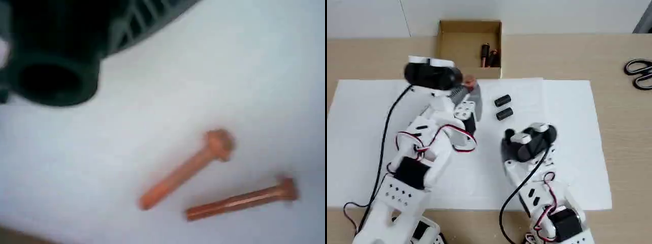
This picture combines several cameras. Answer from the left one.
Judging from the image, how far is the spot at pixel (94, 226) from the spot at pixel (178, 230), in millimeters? It comes to 74 mm.
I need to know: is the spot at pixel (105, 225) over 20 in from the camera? No
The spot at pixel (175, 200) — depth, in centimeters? Looks like 20.4 cm.
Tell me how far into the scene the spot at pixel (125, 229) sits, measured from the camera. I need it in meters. Its depth is about 0.202 m.
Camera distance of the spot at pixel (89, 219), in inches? It's 8.0 in away.
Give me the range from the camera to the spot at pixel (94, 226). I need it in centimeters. It's 20.3 cm away.
